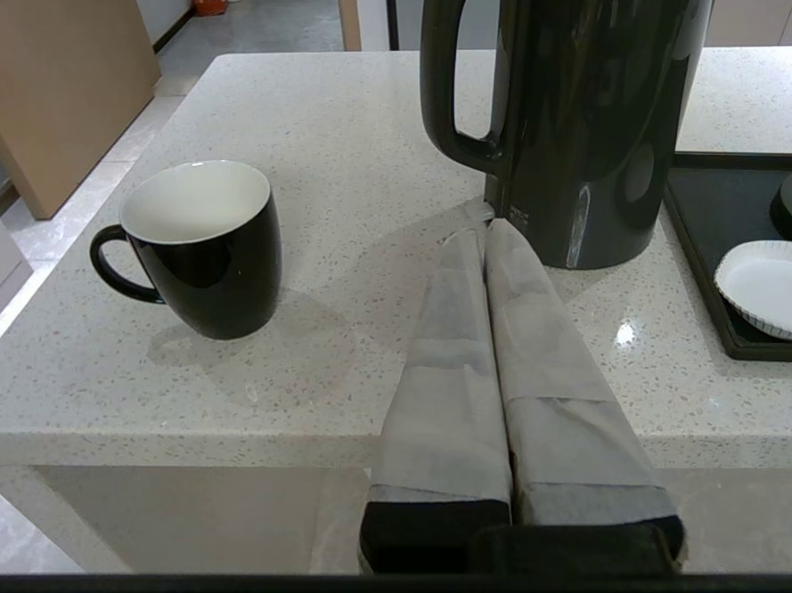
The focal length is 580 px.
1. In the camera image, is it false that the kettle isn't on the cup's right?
Yes.
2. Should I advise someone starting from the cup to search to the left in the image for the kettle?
No.
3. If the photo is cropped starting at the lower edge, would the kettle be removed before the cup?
No.
